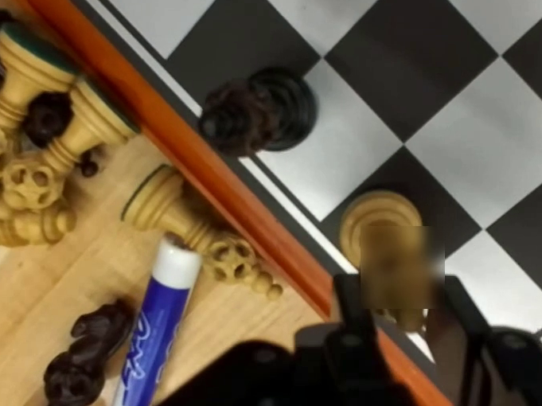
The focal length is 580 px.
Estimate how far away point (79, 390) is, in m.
0.26
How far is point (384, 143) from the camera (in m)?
0.20
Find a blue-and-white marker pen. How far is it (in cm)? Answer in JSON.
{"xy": [156, 327], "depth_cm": 24.4}
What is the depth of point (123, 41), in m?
0.21
